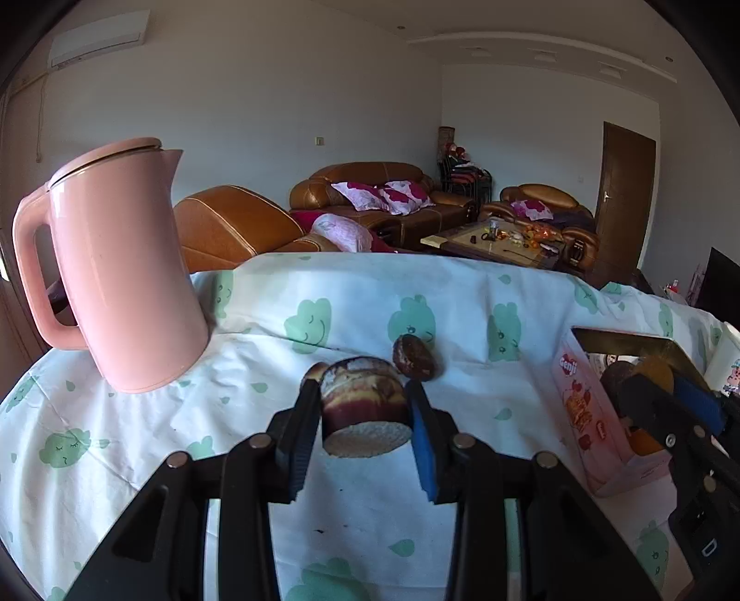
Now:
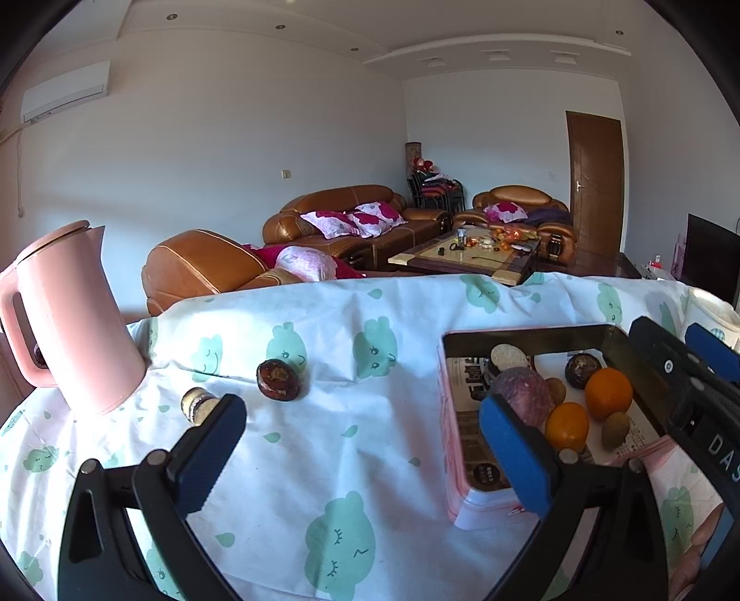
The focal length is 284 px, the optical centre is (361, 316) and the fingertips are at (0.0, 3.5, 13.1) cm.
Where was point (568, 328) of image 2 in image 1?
[645, 338]
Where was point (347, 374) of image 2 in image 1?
[479, 356]
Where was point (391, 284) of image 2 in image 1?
[516, 272]
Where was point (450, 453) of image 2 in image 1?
[601, 431]
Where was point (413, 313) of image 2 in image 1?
[535, 303]
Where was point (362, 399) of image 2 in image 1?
[506, 382]
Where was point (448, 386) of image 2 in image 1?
[596, 374]
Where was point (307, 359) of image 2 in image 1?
[436, 337]
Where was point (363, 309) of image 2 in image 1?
[494, 293]
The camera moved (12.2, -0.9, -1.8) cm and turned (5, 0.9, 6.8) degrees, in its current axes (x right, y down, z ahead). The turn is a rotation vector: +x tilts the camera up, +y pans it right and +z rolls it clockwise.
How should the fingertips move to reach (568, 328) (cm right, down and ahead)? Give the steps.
Same point in image 1: (645, 338)
Lens distortion: too large to triangulate
Depth ≈ 21.5 cm
Right of the camera ≈ 19.5 cm
Down from the camera ≈ 1.2 cm
From the fingertips = (right, down, depth) - fingertips = (19.5, 1.2, 21.5) - (0.0, 3.5, 13.1) = (19.5, -2.3, 8.4) cm
Between the fingers? no
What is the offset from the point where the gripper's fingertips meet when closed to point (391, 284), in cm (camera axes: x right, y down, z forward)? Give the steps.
Same point in image 1: (516, 272)
Lens distortion: too large to triangulate
Depth ≈ 28.3 cm
Right of the camera = (x - centre x) × depth / focal length = (391 - 361) × 28.3 / 284 = 3.0 cm
Down from the camera = (y - centre y) × depth / focal length = (284 - 316) × 28.3 / 284 = -3.2 cm
From the fingertips = (right, down, depth) - fingertips = (3.0, -3.2, 28.3) - (0.0, 3.5, 13.1) = (3.0, -6.7, 15.2) cm
Between the fingers? no
